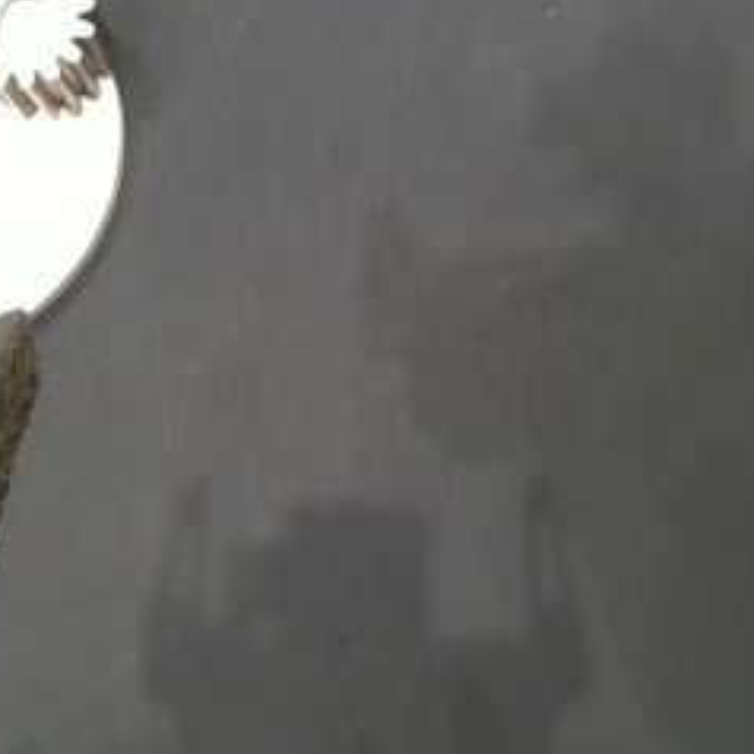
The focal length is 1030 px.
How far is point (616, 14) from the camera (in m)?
0.324
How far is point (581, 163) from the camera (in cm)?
32.0
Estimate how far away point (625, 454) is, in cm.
31.1
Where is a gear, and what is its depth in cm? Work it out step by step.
Location: (36, 52)
Endpoints: (3, 5), (97, 79)
Apparent span = sqrt((97 - 3)^2 + (79 - 5)^2) = 120 px
Actual span: about 3.5 cm
Distance = focal length * actual span / apparent span = 1030 * 3.5 / 120 = 30.0 cm
